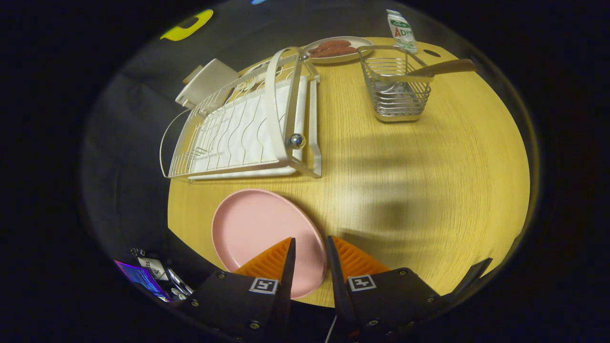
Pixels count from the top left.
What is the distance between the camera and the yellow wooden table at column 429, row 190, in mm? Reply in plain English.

The range from the camera to the yellow wooden table at column 429, row 190 is 147mm.

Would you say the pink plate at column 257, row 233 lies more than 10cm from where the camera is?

yep

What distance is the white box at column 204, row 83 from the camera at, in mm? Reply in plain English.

Looking through the camera, the white box at column 204, row 83 is about 299mm away.

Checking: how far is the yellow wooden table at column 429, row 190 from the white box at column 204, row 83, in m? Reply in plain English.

From the yellow wooden table at column 429, row 190 to the white box at column 204, row 83 it is 0.590m.

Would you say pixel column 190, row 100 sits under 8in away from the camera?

nope

